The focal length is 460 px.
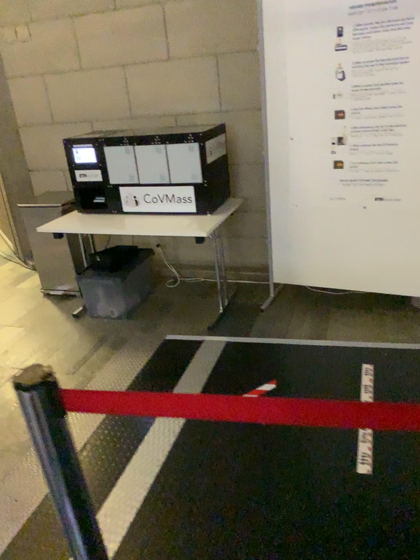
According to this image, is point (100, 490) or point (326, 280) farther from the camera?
point (326, 280)

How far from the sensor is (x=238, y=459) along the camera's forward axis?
190cm

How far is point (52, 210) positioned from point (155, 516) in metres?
3.26

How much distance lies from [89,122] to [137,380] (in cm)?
241

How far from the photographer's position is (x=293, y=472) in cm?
180

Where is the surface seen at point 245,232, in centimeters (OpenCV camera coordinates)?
(30, -36, 392)

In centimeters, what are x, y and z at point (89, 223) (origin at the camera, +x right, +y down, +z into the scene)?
(-81, -34, 312)

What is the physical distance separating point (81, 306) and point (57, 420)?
2.73 m

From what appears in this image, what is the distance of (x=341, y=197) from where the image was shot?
288 centimetres

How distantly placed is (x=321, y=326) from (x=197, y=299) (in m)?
0.99

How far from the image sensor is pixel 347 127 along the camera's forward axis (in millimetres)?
2691

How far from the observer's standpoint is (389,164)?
2.67m

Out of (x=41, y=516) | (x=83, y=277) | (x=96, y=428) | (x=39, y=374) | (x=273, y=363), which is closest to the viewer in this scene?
(x=39, y=374)

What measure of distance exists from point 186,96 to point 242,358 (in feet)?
7.04

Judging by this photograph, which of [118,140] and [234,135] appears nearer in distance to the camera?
[118,140]

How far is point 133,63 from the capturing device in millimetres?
3621

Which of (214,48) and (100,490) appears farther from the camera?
(214,48)

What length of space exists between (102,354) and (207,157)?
144 cm

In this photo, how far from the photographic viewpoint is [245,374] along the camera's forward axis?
2.41 m

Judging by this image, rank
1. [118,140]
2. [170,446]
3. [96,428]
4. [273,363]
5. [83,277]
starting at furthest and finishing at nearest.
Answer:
[83,277]
[118,140]
[273,363]
[96,428]
[170,446]

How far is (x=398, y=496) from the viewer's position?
1623 mm

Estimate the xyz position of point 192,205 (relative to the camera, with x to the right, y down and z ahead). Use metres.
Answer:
(-0.11, -0.44, 3.00)

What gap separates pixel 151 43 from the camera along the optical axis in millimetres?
3523
